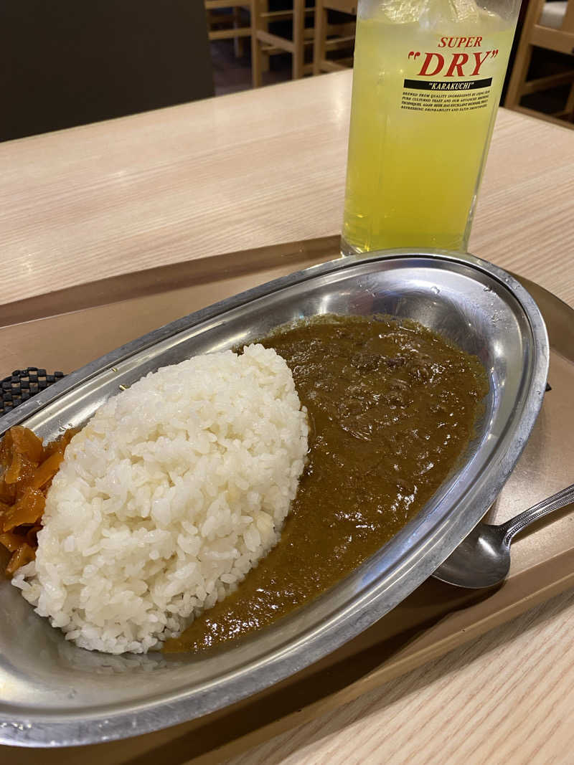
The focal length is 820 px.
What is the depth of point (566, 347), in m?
0.387
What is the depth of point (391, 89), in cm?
36.6
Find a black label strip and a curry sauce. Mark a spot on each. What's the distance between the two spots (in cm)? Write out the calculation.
Black label strip: pixel (448, 84), depth ≈ 35.3 cm
Curry sauce: pixel (354, 457), depth ≈ 31.8 cm
Difference in the image plane ≈ 16.3 cm
Depth difference = 35.3 - 31.8 = 3.5 cm
Distance = sqrt(difference in the image plane^2 + depth difference^2) = sqrt(16.3^2 + 3.5^2) = 16.7 cm
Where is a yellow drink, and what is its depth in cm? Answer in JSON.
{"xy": [421, 126], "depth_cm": 37.0}
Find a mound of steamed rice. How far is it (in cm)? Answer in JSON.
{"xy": [168, 499], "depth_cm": 28.4}
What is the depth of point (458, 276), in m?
0.379
